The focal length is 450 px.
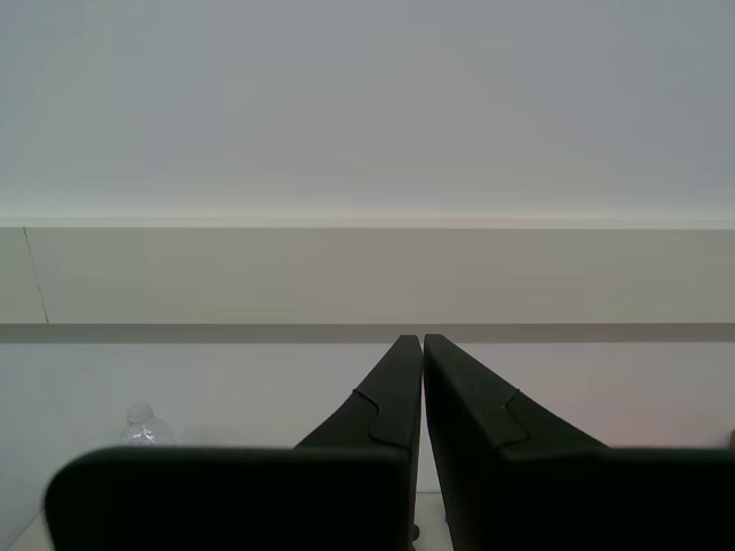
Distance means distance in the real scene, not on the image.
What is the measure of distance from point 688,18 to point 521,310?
28.2 cm

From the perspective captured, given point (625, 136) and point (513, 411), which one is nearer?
point (513, 411)

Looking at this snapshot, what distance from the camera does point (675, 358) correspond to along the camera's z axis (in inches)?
17.88

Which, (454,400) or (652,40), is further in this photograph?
(652,40)

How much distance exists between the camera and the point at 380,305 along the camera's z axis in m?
0.423

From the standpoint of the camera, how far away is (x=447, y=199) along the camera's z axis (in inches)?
16.16

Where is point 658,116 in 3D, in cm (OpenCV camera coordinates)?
(24.9, -14.3, 39.5)

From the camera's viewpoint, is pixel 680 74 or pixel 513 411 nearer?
pixel 513 411

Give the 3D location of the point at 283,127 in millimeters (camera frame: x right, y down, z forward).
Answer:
(-82, -128, 385)

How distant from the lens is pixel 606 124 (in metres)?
0.395

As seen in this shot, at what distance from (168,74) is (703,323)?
0.546 meters

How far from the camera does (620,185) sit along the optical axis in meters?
0.412

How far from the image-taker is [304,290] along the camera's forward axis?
41.7 centimetres

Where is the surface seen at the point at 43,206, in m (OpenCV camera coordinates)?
(-0.301, -0.063, 0.397)

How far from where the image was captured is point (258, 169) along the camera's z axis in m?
0.396

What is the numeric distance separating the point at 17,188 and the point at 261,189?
214 millimetres

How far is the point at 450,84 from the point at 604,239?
19.8 centimetres

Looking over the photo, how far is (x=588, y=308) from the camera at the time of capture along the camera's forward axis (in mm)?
432

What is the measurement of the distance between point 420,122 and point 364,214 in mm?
94

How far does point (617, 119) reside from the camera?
15.53 inches

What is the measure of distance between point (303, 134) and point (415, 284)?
6.53 inches
